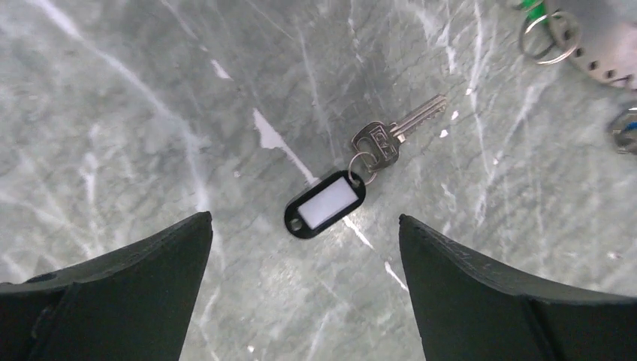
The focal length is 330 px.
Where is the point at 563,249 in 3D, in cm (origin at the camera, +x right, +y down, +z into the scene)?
(15.4, 4.2, 20.1)

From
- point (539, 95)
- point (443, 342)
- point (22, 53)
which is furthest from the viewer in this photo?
point (539, 95)

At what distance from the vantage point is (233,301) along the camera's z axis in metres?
0.193

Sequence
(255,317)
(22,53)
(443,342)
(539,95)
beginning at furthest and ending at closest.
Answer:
(255,317) > (539,95) > (22,53) > (443,342)

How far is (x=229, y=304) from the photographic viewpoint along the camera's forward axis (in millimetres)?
194

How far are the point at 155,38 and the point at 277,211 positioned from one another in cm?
10.2

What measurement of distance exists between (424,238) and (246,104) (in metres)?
0.103

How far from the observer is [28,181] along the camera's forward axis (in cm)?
16.2

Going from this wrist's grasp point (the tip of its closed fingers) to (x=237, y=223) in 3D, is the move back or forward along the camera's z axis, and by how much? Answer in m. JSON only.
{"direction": "forward", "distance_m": 0.029}

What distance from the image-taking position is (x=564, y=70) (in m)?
0.166

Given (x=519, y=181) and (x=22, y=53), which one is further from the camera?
(x=519, y=181)

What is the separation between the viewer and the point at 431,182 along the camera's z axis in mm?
180

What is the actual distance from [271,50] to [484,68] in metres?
0.107

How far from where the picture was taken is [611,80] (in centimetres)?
17.0

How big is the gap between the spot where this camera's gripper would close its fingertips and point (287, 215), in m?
0.030

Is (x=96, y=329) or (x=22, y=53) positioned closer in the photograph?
(x=96, y=329)

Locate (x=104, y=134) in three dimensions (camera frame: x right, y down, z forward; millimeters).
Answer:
(-105, -24, 158)

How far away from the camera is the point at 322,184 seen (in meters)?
0.174

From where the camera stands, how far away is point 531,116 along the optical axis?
0.173 m

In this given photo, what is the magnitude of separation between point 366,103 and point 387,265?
0.096 m

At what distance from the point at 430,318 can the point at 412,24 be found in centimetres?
13.0

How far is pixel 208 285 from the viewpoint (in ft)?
0.618

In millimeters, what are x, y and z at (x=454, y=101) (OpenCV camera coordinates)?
(70, -42, 167)

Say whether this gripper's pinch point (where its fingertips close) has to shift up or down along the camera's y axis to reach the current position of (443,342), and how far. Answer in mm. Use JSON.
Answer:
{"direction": "down", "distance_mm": 30}

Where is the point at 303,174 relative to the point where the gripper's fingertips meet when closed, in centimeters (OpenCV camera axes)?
(-0.1, -2.2, 2.3)

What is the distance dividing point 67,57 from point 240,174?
0.307ft

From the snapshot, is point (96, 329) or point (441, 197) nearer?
point (96, 329)
